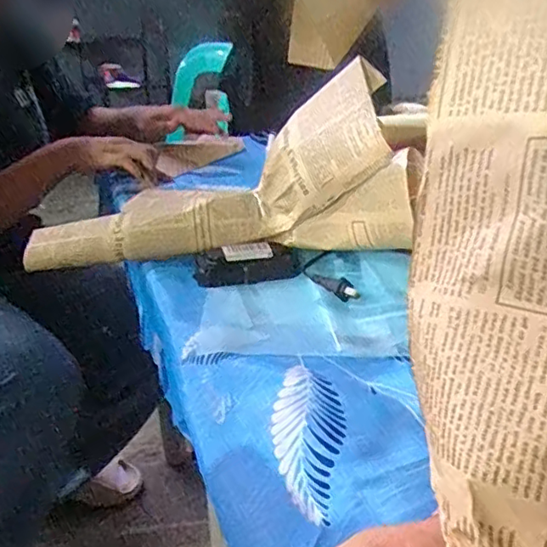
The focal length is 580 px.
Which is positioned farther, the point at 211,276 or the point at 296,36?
the point at 296,36

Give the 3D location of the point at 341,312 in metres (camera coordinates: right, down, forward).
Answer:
(0.062, 0.036, 0.528)

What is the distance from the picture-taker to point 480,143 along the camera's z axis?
0.183 metres

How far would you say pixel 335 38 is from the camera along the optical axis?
95.4 centimetres

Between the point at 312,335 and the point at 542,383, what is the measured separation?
1.129 ft

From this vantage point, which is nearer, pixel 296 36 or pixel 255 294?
pixel 255 294

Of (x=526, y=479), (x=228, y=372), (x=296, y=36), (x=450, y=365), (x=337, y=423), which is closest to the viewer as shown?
(x=526, y=479)

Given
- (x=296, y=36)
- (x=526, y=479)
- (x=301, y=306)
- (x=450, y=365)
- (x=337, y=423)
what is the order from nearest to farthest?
(x=526, y=479) < (x=450, y=365) < (x=337, y=423) < (x=301, y=306) < (x=296, y=36)

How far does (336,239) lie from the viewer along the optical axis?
59.5 cm

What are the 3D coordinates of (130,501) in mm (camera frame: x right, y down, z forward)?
(-313, 498, 1265)

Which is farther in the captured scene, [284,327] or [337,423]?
[284,327]

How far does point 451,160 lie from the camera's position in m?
0.190

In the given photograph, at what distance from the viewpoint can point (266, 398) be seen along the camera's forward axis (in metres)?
0.452

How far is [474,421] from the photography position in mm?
171

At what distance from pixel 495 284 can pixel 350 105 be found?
393mm

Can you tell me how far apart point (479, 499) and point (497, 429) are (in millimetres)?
21

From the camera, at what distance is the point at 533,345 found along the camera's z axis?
165 millimetres

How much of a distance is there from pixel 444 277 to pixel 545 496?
7.0cm

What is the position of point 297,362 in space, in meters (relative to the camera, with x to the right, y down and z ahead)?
(0.020, 0.073, 0.479)

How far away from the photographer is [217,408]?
1.556 ft

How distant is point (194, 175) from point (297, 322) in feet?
1.449

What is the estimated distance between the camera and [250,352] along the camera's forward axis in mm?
494

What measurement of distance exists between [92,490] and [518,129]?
1.250 m
